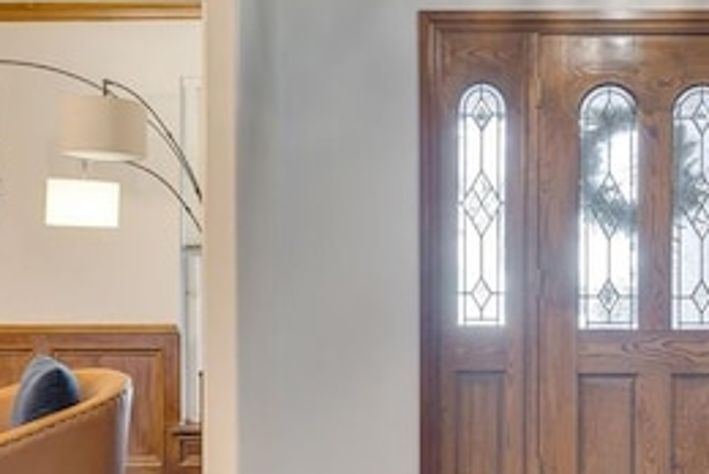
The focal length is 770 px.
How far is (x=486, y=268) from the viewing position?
10.4 ft

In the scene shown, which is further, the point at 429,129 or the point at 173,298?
the point at 173,298

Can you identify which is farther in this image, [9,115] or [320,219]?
[9,115]

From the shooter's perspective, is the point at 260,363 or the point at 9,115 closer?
the point at 260,363

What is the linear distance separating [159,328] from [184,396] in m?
0.39

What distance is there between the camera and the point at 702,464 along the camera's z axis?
2.96 m

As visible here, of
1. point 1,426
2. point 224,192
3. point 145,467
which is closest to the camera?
point 224,192

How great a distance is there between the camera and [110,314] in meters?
4.50

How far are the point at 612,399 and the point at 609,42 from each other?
4.84 ft

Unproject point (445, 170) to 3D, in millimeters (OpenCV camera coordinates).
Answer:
(394, -271, 3176)

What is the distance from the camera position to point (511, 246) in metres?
3.13

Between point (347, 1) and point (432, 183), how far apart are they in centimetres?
83

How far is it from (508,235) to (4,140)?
117 inches

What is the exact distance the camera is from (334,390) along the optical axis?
3204 mm

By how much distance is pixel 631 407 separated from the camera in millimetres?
3030

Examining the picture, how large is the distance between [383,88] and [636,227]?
3.91ft

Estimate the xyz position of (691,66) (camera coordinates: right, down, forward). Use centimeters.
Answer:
(139, -70, 301)

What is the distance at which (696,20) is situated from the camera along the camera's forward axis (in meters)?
2.98

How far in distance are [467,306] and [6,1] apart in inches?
122

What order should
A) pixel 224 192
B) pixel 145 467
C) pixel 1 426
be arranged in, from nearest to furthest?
1. pixel 224 192
2. pixel 1 426
3. pixel 145 467

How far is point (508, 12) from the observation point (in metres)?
3.13

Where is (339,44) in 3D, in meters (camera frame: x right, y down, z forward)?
(-0.03, -0.78, 3.26)

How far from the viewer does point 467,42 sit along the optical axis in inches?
125
